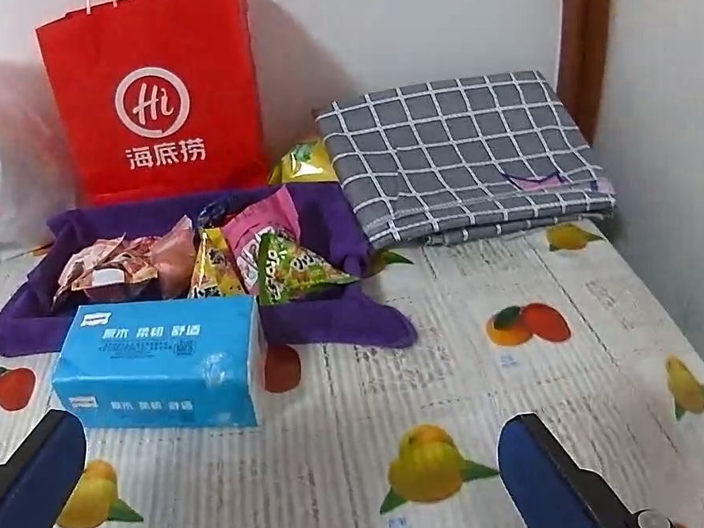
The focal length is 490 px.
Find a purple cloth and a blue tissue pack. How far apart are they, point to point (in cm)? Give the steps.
Purple cloth: pixel (342, 313), depth ≈ 39.7 cm
Blue tissue pack: pixel (184, 360), depth ≈ 33.2 cm
Gap in the image plane ≈ 12.0 cm
Depth gap = 39.7 - 33.2 = 6.5 cm
Total distance = sqrt(gap in the image plane^2 + depth gap^2) = sqrt(12.0^2 + 6.5^2) = 13.6 cm
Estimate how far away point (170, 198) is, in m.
0.565
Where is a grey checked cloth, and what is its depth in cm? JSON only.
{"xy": [479, 156], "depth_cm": 56.0}
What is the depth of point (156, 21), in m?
0.443
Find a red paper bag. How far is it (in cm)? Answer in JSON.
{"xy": [153, 78], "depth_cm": 47.9}
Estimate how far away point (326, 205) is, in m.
0.533
